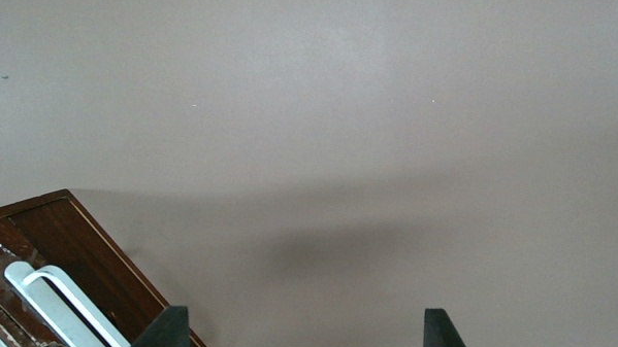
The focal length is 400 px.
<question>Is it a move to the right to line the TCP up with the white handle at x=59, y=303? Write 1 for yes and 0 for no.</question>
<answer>0</answer>
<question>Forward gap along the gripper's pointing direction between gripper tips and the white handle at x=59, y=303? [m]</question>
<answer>~0.237 m</answer>
